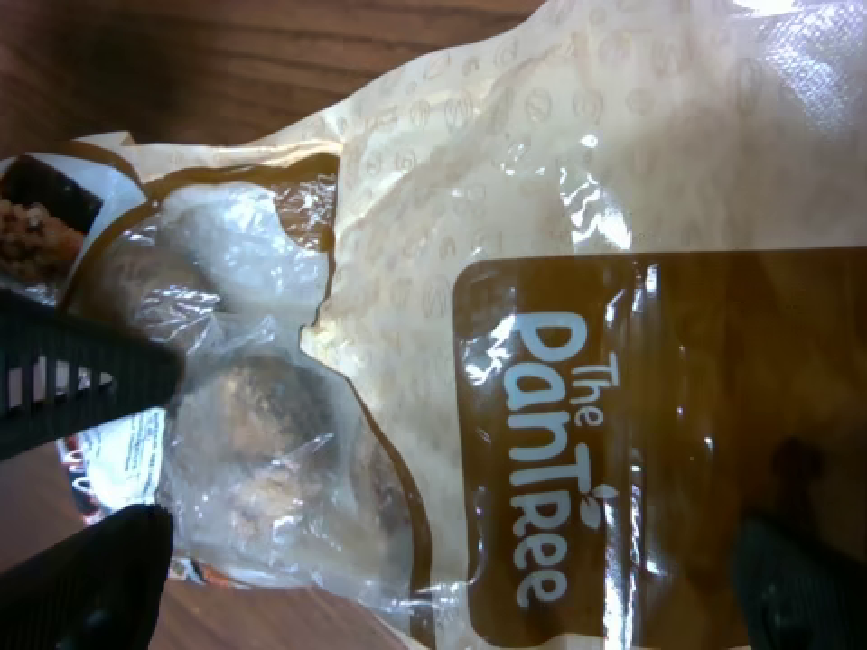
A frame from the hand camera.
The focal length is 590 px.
1. Direction check: does moving the white sticker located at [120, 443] to the packet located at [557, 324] mean going left or right in the image?
right
2. Toward the packet in the image: is the white sticker moved up or down?
up
3. Which way does the white sticker need to move relative to the camera to reach the packet, farther or closer?
closer
